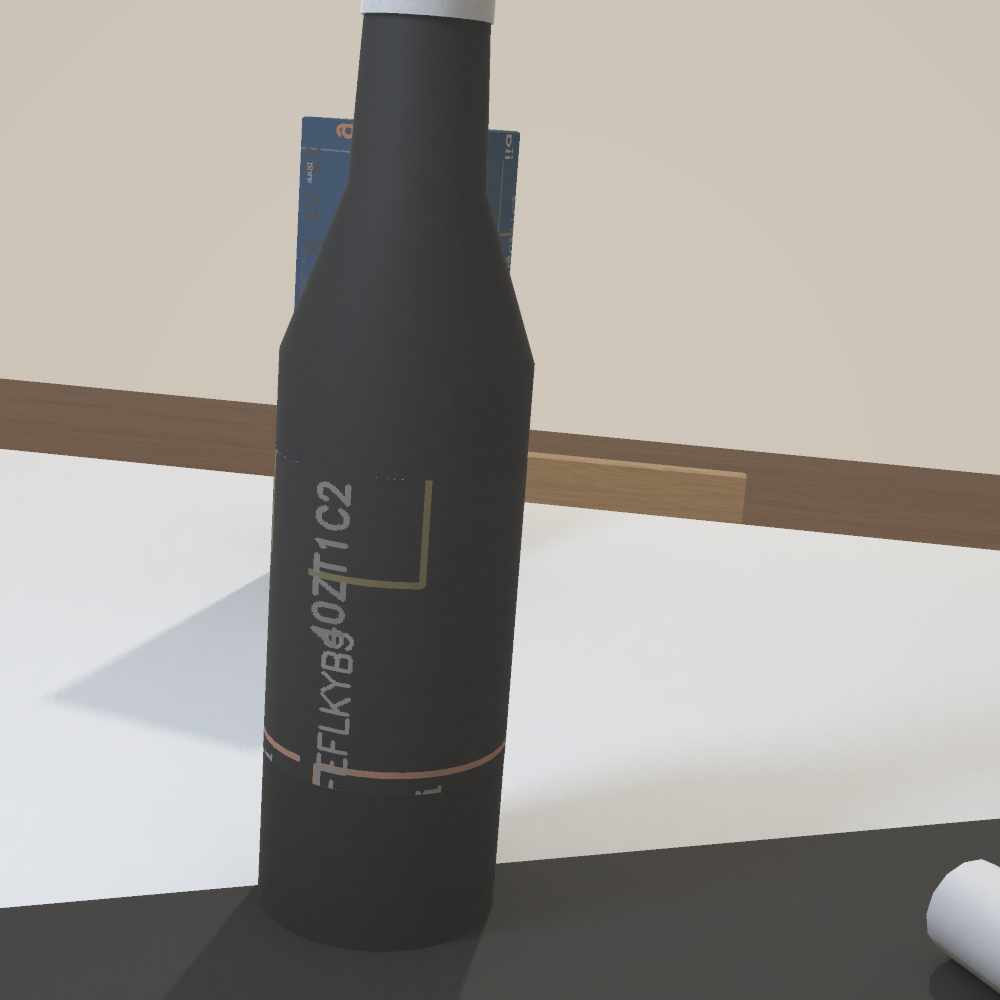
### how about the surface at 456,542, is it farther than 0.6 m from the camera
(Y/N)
N.

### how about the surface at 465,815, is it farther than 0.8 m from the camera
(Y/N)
N.

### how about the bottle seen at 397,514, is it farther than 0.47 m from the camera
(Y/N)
N.

